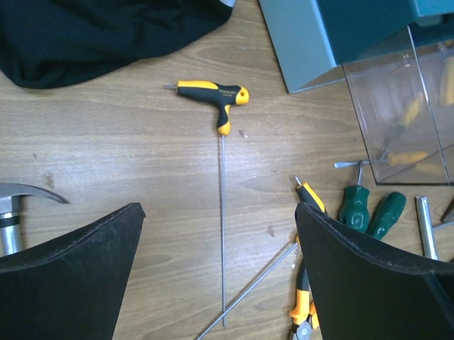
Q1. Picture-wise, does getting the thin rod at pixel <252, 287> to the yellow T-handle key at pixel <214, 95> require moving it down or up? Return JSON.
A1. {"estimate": "up"}

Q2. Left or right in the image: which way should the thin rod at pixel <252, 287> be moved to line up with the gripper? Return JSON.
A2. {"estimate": "left"}

